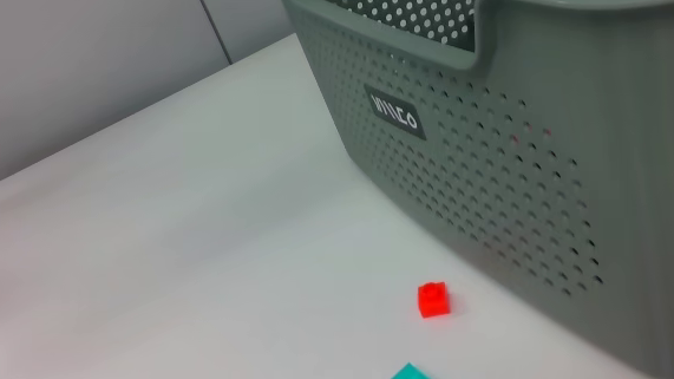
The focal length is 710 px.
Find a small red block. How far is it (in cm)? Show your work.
Location: (434, 299)
Opposite edges: (432, 282), (435, 317)
Apparent size = √((435 − 432)² + (317 − 282)²) = 35 px
Actual size ≈ 1.9 cm
Depth = focal length × actual size / apparent size = 710 × 1.9 / 35 = 38.5 cm
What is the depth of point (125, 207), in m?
0.601
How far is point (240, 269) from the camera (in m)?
0.479
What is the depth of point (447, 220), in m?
0.392
